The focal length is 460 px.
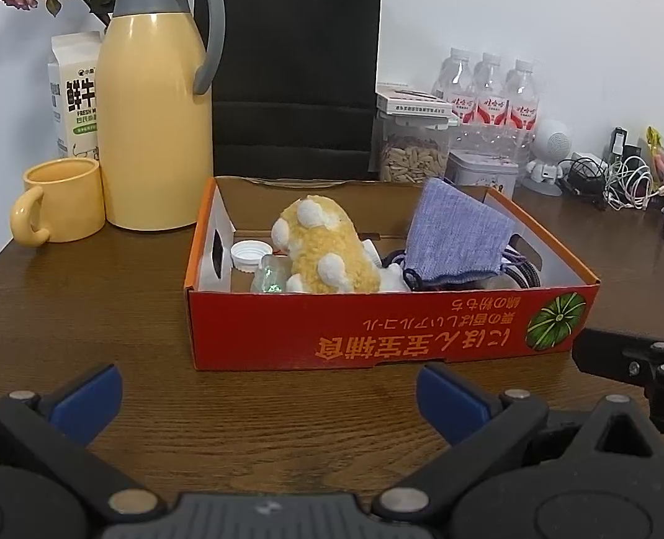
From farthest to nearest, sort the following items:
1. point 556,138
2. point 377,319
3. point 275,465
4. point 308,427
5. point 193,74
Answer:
point 556,138 > point 193,74 > point 377,319 > point 308,427 > point 275,465

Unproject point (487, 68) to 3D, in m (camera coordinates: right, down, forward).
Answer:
(0.275, -0.337, 0.710)

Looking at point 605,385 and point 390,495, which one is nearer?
point 390,495

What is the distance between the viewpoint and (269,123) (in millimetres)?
619

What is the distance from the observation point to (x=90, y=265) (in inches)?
17.22

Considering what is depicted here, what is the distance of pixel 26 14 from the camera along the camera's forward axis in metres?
0.557

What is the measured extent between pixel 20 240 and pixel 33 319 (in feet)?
0.393

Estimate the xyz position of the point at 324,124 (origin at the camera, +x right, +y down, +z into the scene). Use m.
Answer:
(-0.008, -0.203, 0.629)

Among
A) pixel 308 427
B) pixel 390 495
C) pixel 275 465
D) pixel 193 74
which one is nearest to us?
pixel 390 495

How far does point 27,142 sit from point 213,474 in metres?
0.712

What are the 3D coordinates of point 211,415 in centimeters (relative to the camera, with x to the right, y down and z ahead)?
(-7.8, 9.8, 29.0)

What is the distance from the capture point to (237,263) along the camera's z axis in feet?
1.463

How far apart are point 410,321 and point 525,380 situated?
0.385ft

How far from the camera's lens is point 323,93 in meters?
0.608

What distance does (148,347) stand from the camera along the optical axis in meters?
0.339

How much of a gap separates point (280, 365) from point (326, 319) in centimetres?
5.3

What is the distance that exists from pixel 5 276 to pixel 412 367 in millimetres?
412

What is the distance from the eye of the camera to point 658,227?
0.702 meters

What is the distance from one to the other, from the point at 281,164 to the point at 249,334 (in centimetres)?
39.0

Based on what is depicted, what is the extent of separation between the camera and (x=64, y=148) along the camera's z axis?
1.739 ft

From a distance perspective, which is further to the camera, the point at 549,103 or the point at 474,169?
the point at 549,103

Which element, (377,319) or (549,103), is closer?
(377,319)

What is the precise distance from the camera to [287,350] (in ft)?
1.057
